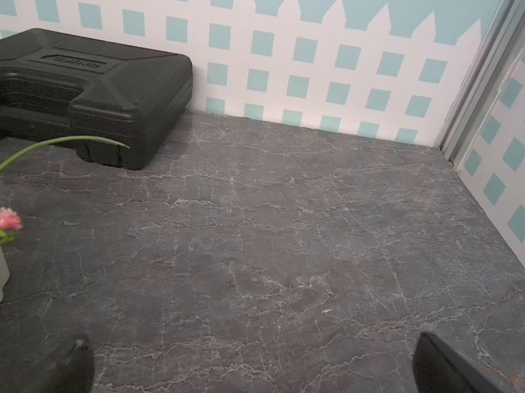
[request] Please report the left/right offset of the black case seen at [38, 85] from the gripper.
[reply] Left 22.8 cm.
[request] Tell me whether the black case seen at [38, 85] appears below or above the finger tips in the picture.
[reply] Above.
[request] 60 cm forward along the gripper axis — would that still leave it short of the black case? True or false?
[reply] False.
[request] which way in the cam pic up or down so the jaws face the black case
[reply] Up.
